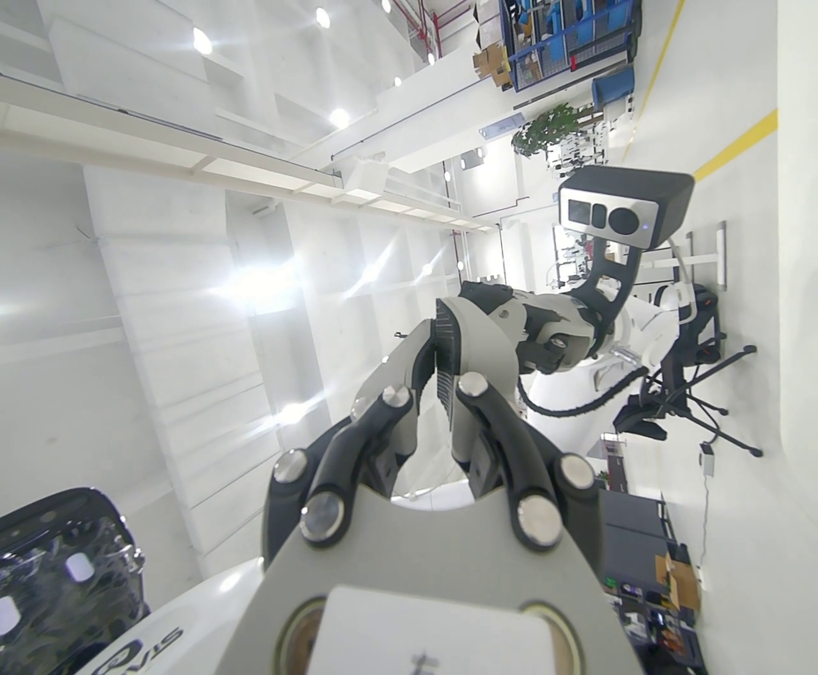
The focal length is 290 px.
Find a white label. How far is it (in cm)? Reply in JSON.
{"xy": [370, 631], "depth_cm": 4.5}
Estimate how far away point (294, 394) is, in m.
4.65
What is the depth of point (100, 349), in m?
3.15
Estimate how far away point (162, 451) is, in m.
3.42
